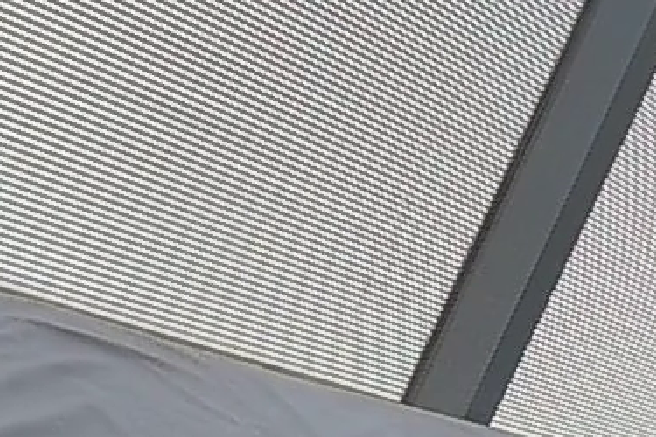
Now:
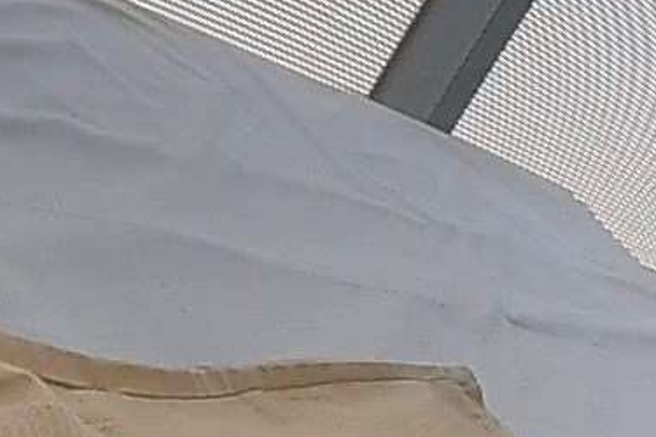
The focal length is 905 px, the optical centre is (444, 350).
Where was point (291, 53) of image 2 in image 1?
[330, 343]
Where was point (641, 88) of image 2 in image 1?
out of view
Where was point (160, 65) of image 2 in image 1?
[188, 405]
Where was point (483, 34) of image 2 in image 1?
[518, 306]
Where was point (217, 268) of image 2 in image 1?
out of view
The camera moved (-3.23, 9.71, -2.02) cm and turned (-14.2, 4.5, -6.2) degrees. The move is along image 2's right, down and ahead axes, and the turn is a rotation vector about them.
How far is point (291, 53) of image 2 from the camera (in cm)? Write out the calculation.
Same point in image 1: (330, 343)
Lens distortion: too large to triangulate
Estimated depth ≈ 144.3 cm
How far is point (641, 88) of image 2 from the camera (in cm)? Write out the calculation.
Same point in image 1: out of view, so can't triangulate
Estimated depth ≈ 181.7 cm
